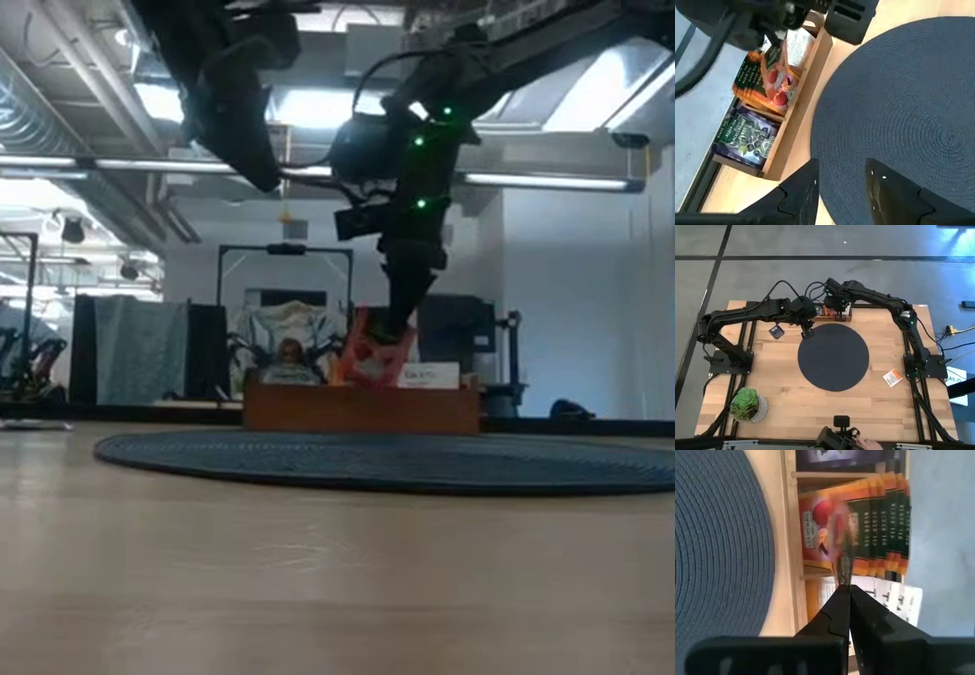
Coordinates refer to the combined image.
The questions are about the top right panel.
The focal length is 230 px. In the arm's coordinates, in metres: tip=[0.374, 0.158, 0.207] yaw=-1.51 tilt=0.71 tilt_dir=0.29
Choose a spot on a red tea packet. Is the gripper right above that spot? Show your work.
Red tea packet: pixel (780, 78)
Going straight down, the gripper lands at: (861, 195)
Offset right in the image ≈ -0.093 m
Offset up in the image ≈ 0.145 m
Image right, in the arm's axes = (cos(yaw), sin(yaw)) = (cos(-1.51), sin(-1.51)) = (0.061, -0.998)
Image up, in the arm's axes = (-sin(yaw), cos(yaw)) = (0.998, 0.061)
Move = offset right × image right + offset up × image up = -0.093 × (0.061, -0.998) + 0.145 × (0.998, 0.061) = (0.139, 0.102) m
Goal = tip + move = (0.374, 0.158) + (0.139, 0.102) = (0.513, 0.260) m
Length of the move = √(0.139² + 0.102²) = 0.172 m
Lined up (within 0.02 m)? 0.172 ≥ 0.02, so no
